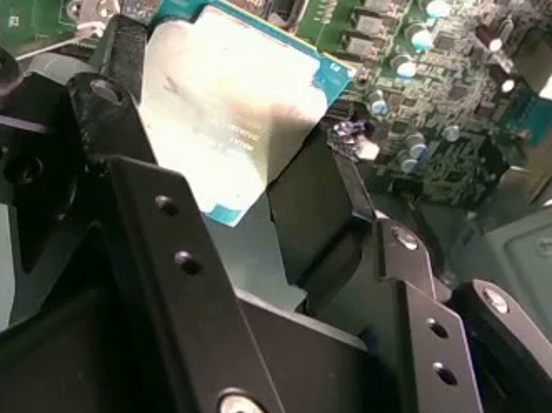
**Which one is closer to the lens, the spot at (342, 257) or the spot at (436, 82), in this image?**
spot at (342, 257)

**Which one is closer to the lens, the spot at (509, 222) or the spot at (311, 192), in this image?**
spot at (311, 192)

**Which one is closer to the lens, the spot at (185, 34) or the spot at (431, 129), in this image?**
spot at (185, 34)

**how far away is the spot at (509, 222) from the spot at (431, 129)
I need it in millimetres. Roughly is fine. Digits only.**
55

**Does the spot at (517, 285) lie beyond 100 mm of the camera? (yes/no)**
Yes.

